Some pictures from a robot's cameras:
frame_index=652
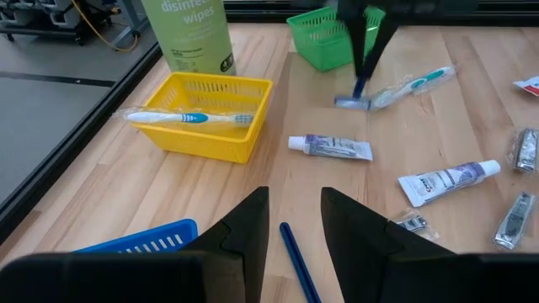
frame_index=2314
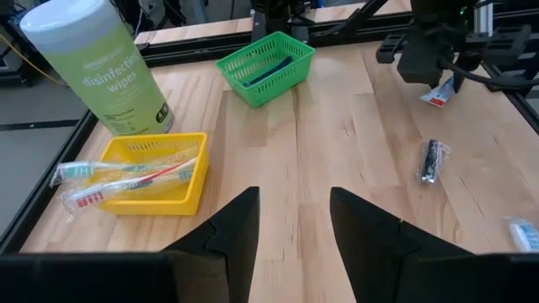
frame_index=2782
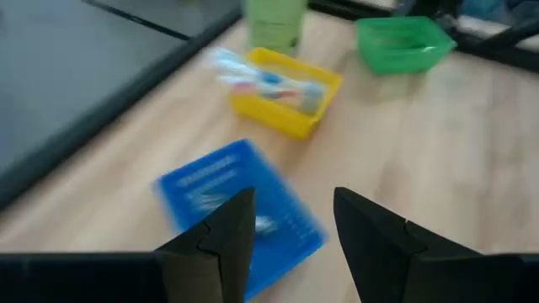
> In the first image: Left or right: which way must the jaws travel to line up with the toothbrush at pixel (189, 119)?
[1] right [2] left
2
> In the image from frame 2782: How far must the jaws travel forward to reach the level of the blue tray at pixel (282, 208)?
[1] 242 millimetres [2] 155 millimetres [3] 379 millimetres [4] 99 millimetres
2
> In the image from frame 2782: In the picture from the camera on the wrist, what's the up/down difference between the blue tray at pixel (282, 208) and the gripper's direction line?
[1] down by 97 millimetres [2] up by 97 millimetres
1
